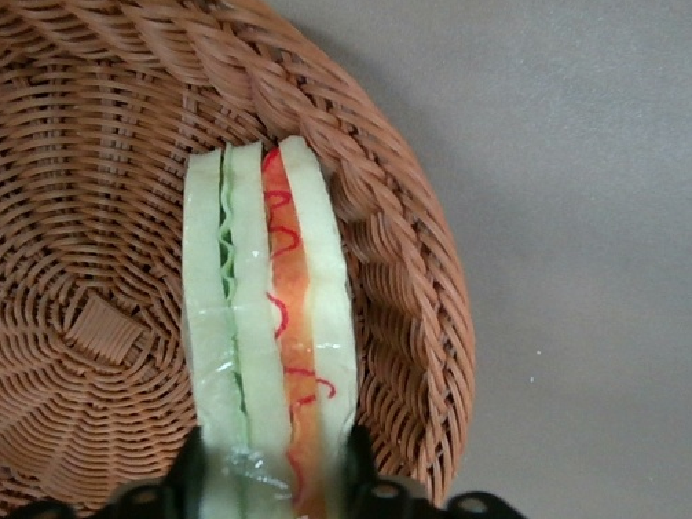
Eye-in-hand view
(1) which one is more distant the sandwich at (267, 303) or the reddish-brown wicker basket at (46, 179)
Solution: reddish-brown wicker basket
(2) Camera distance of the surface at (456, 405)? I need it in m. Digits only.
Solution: 0.180
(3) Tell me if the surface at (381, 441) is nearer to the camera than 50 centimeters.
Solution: yep
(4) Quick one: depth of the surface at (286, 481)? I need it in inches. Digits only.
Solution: 5.7
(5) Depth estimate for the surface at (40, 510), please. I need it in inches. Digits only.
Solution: 4.2
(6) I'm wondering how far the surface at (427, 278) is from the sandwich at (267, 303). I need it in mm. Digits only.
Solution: 50
